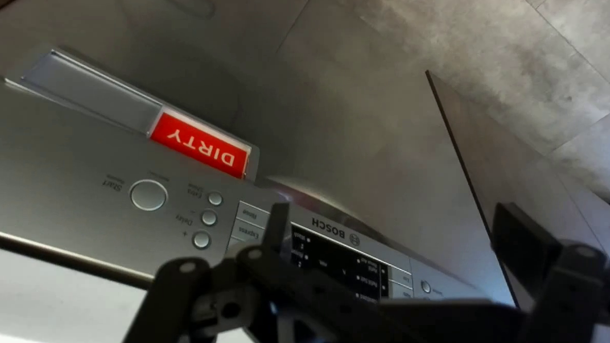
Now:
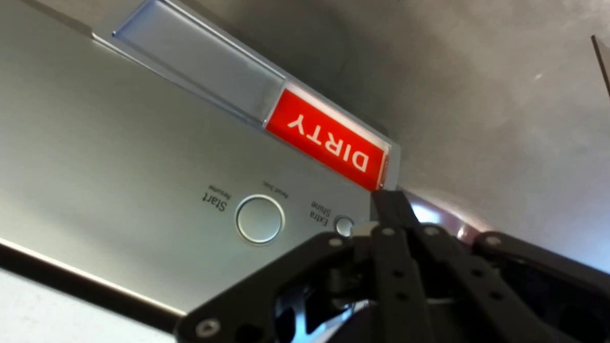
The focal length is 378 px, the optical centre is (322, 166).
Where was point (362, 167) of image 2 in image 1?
[229, 163]
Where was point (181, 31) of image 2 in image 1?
[75, 76]
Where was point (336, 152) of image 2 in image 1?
[208, 153]
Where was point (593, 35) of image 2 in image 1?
[427, 70]
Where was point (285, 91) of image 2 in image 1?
[163, 114]
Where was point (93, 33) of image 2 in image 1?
[6, 79]
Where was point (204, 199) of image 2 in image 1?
[104, 184]
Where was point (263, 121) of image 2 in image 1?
[147, 134]
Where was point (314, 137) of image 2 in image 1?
[189, 144]
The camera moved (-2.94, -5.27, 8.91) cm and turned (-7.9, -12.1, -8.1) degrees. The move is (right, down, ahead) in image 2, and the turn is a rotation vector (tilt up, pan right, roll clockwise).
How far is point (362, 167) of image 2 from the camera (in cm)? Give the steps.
Match in image 1: (229, 163)
Lens distortion: small
Corrected for the turn = (229, 163) rotated by (7.9, 12.1, 8.1) degrees = (315, 104)
Shift in y = 104 - 167 = -63 px
Pixels from centre = 104 - 166 = -62 px
Depth = (focal length · move down - pixels from centre · move ahead) / shift = (378 · (-5.27) - (-62) · 8.91) / (-63) = (-1992.06 - (-552.42)) / (-63) = -1439.64 / (-63) = 22.9 cm
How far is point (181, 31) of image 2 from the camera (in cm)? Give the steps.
Match in image 1: (75, 76)
Lens distortion: small
Corrected for the turn = (75, 76) rotated by (7.9, 12.1, 8.1) degrees = (185, 4)
Shift in y = 4 - 31 = -27 px
Pixels from centre = 4 - 166 = -162 px
Depth = (focal length · move down - pixels from centre · move ahead) / shift = (378 · (-5.27) - (-162) · 8.91) / (-27) = (-1992.06 - (-1443.42)) / (-27) = -548.64 / (-27) = 20.3 cm
